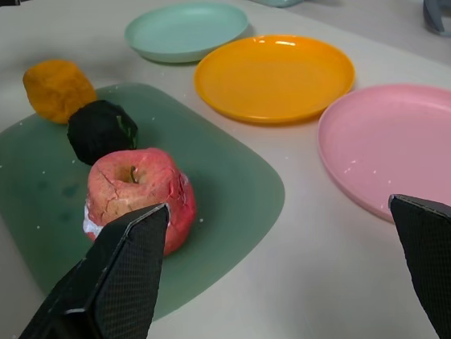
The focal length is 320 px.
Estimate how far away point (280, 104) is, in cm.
36.5
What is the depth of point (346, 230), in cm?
25.3
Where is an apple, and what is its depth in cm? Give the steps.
Pixel: (128, 180)
Opposite edges: (88, 186), (195, 209)
Size in pixels = √((195 - 88)² + (209 - 186)²) = 109 px
Physical size ≈ 7.2 cm
Depth = focal length · physical size / size in pixels = 320 · 7.2 / 109 = 21.1 cm
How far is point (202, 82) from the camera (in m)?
0.405
